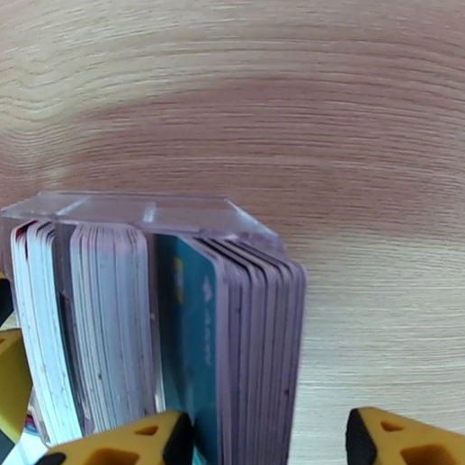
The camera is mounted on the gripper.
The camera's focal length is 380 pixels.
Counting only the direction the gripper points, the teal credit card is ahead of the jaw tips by 0.008 m.
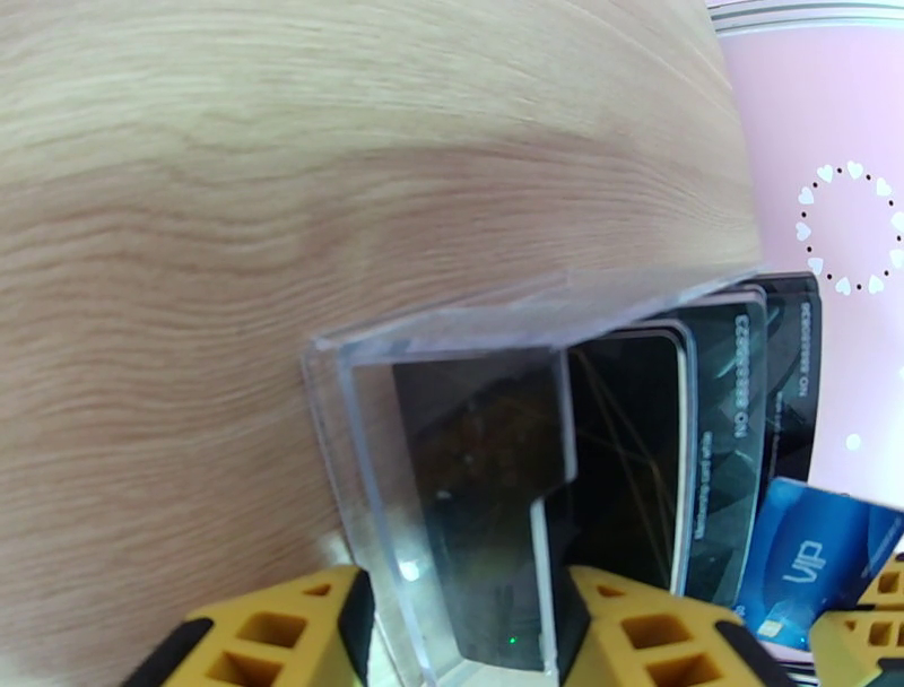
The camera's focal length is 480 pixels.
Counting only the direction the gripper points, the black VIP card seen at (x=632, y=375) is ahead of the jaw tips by 0.011 m.
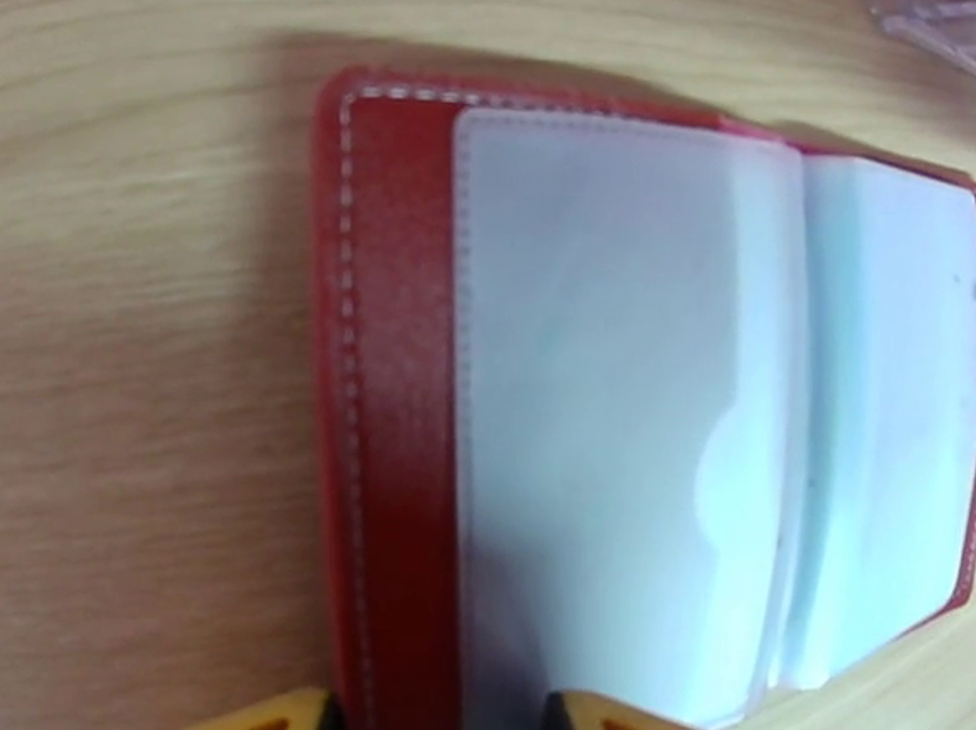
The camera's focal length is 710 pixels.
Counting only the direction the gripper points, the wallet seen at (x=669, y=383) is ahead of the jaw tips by 0.021 m.
